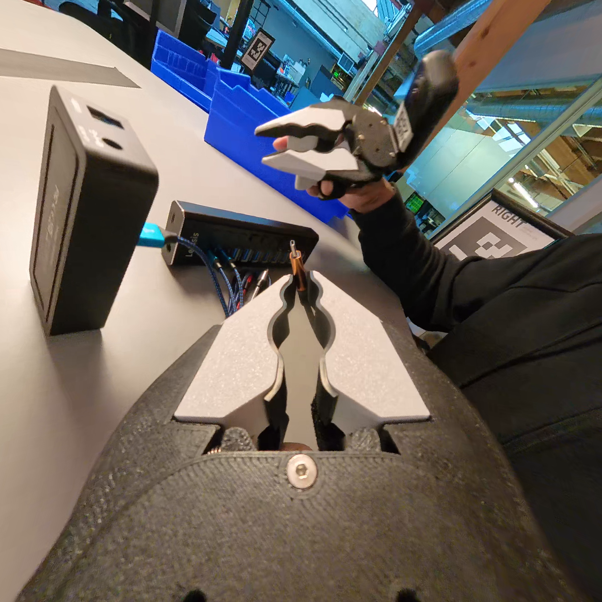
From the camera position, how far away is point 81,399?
0.13 meters

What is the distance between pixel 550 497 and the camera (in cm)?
20.8

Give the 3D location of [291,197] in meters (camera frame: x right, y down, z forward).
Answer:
(-0.018, -0.200, 0.487)

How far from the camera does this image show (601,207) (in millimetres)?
1693

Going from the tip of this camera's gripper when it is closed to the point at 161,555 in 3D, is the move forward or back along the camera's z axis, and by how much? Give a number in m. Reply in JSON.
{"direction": "back", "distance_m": 0.112}

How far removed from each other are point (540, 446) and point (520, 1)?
1.88 m

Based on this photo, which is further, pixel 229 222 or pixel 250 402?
pixel 229 222

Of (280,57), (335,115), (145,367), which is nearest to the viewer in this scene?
(145,367)

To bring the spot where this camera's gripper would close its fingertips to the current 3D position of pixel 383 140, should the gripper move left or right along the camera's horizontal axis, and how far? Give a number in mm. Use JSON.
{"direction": "right", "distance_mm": 94}

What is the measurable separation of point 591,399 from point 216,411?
0.34 meters

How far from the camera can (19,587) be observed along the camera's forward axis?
0.09m

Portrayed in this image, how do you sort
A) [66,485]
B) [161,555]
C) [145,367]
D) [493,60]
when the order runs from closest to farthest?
[161,555] < [66,485] < [145,367] < [493,60]

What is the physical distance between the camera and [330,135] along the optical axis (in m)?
0.28

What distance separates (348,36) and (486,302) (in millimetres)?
6969

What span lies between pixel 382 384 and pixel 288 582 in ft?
0.15

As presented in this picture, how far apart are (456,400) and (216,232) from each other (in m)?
0.20

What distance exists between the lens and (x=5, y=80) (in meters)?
0.25

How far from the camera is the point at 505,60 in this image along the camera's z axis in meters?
3.25

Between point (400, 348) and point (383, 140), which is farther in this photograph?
point (383, 140)

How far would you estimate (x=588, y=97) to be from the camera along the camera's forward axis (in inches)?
83.17

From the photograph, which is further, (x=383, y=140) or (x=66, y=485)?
(x=383, y=140)

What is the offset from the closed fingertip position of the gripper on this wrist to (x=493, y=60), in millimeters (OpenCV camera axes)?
(955, -1177, 1103)

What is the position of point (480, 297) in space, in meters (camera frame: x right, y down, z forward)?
(0.287, -0.006, 0.404)

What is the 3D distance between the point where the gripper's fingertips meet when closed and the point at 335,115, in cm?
22.6

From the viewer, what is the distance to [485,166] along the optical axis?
10.031ft

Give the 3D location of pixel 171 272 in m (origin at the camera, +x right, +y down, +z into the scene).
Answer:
(-0.108, -0.024, 0.211)

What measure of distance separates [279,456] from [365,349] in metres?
0.04
